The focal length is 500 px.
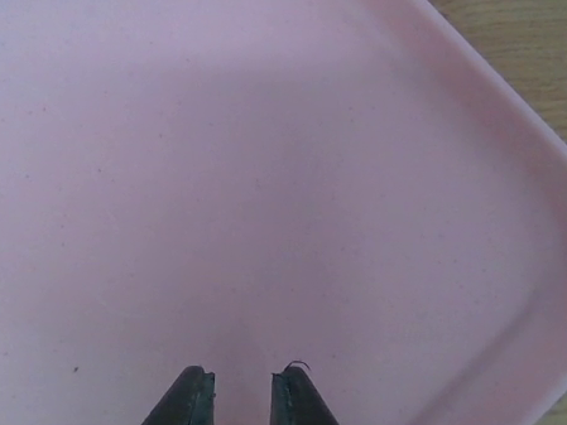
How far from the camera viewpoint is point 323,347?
10.8cm

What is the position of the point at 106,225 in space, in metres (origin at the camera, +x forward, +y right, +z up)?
(0.106, -0.039, -0.003)

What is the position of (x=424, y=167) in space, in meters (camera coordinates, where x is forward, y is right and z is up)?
(0.116, 0.032, 0.010)

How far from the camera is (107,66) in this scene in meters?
0.11

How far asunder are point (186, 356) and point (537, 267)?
0.08 m

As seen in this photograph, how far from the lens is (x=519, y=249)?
0.12 m

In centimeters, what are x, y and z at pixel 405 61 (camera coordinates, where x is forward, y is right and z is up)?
(11.7, 2.8, 3.5)

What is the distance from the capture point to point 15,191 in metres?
0.10

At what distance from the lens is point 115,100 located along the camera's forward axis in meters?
0.11

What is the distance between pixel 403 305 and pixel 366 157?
34 mm

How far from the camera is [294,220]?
111mm

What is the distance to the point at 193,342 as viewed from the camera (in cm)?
10.5

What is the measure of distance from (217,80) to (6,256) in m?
0.06

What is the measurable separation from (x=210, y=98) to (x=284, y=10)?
0.03m

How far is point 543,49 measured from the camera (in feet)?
0.41

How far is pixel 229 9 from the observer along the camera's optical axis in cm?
11.5

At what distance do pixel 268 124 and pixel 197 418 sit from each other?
66 mm
